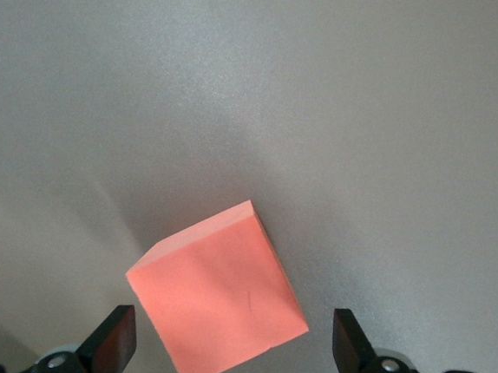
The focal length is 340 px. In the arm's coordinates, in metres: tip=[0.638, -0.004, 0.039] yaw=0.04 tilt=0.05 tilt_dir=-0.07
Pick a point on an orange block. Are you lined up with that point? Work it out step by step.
Orange block: at (219, 290)
Spot straight below the gripper: (234, 325)
Error right in the picture ≈ -0.005 m
Error up in the picture ≈ 0.025 m
Picture right, in the arm's axes = (cos(yaw), sin(yaw)) = (cos(0.04), sin(0.04)) = (0.999, 0.040)
Picture up, in the arm's axes = (-sin(yaw), cos(yaw)) = (-0.040, 0.999)
Move = error right × picture right + error up × picture up = -0.005 × (0.999, 0.040) + 0.025 × (-0.040, 0.999) = (-0.006, 0.025) m
New position = tip + move = (0.638, -0.004) + (-0.006, 0.025) = (0.632, 0.021) m
Distance to move = √((-0.006)² + 0.025²) = 0.026 m
Lined up (within 0.02 m)? 0.026 ≥ 0.02, so no
